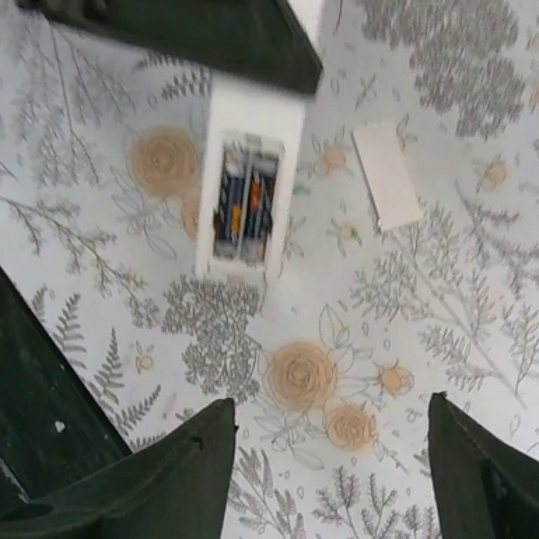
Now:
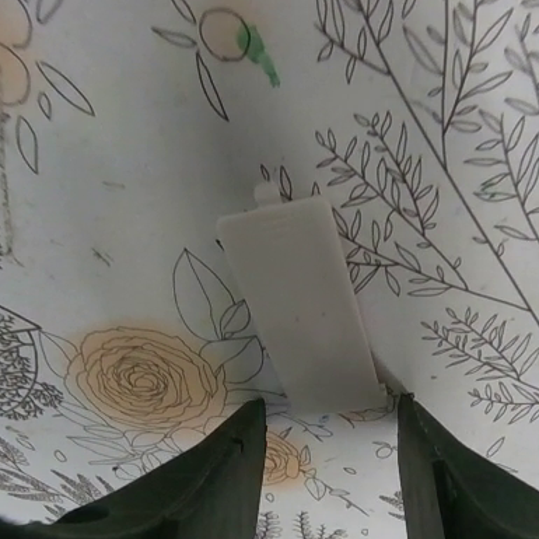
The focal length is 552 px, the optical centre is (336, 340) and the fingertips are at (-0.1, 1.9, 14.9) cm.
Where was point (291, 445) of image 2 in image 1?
[366, 414]
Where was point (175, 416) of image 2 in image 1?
[310, 397]
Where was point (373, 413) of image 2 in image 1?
[404, 388]
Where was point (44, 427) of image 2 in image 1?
[244, 411]
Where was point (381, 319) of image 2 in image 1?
[402, 334]
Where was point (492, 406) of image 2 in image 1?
[457, 380]
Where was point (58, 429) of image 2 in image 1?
[250, 411]
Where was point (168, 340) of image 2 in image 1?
[314, 350]
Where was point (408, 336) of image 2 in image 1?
[414, 342]
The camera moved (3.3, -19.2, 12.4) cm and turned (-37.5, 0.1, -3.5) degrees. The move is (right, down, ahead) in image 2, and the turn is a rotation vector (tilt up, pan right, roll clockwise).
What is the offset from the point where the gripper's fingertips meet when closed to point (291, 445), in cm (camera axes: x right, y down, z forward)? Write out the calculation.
In image 1: (366, 414)
Lens distortion: small
Without the rotation = (366, 414) rotated by (37.5, -0.1, 3.5) degrees = (376, 25)
Parallax in y = 25 - 445 = -420 px
Pixels from centre = 25 - 340 = -315 px
Depth = (focal length * move down - pixels from centre * move ahead) / parallax = (552 * (-19.2) - (-315) * 12.4) / (-420) = (-10598.4 - (-3906)) / (-420) = -6692.4 / (-420) = 15.9 cm
Right of the camera = (x - centre x) * depth / focal length = (291 - 336) * 15.9 / 552 = -1.3 cm
Down from the camera = (y - centre y) * depth / focal length = (445 - 340) * 15.9 / 552 = 3.0 cm
From the fingertips = (right, down, depth) - fingertips = (-1.3, 3.0, 15.9) - (-0.1, 1.9, 14.9) = (-1.2, 1.1, 1.0) cm
If I closed now, would that point be between the fingertips? maybe
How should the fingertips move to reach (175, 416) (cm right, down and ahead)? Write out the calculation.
In image 1: (310, 397)
Lens distortion: small
Without the rotation = (310, 397) rotated by (37.5, -0.1, 3.5) degrees = (313, -2)
Parallax in y = -2 - 416 = -418 px
Pixels from centre = -2 - 340 = -342 px
Depth = (focal length * move down - pixels from centre * move ahead) / parallax = (552 * (-19.2) - (-342) * 12.4) / (-418) = (-10598.4 - (-4240.8)) / (-418) = -6357.6 / (-418) = 15.2 cm
Right of the camera = (x - centre x) * depth / focal length = (175 - 336) * 15.2 / 552 = -4.4 cm
Down from the camera = (y - centre y) * depth / focal length = (416 - 340) * 15.2 / 552 = 2.1 cm
From the fingertips = (right, down, depth) - fingertips = (-4.4, 2.1, 15.2) - (-0.1, 1.9, 14.9) = (-4.3, 0.2, 0.3) cm
If I closed now, would that point be between the fingertips? maybe
